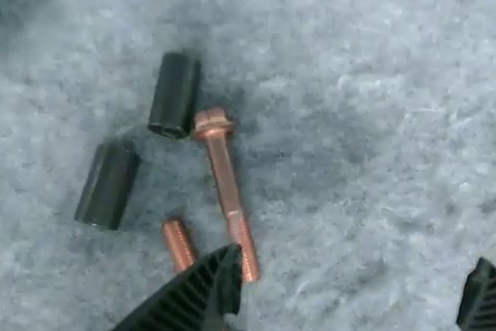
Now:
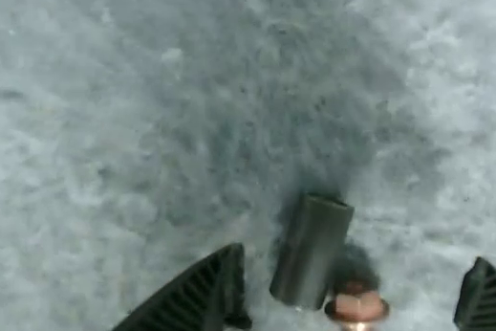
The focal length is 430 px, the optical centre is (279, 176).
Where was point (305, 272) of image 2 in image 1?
[175, 100]
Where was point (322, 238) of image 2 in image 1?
[185, 77]
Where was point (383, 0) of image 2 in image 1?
out of view
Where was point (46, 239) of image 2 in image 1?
out of view
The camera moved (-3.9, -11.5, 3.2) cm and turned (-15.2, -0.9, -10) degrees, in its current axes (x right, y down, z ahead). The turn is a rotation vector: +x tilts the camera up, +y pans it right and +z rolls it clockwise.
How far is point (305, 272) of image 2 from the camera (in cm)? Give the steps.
In image 1: (175, 100)
Lens distortion: small
Corrected for the turn = (175, 100) rotated by (15.2, 0.9, 10) degrees = (199, -44)
Disparity in y = -44 - 272 = -316 px
Pixels from centre = -44 - 176 = -220 px
Depth = (focal length * move down - pixels from centre * move ahead) / disparity = (430 * (-11.5) - (-220) * 3.2) / (-316) = (-4945 - (-704)) / (-316) = -4241 / (-316) = 13.4 cm
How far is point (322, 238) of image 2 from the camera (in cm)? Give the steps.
In image 1: (185, 77)
Lens distortion: small
Corrected for the turn = (185, 77) rotated by (15.2, 0.9, 10) degrees = (213, -70)
Disparity in y = -70 - 238 = -308 px
Pixels from centre = -70 - 176 = -246 px
Depth = (focal length * move down - pixels from centre * move ahead) / disparity = (430 * (-11.5) - (-246) * 3.2) / (-308) = (-4945 - (-787.2)) / (-308) = -4157.8 / (-308) = 13.5 cm
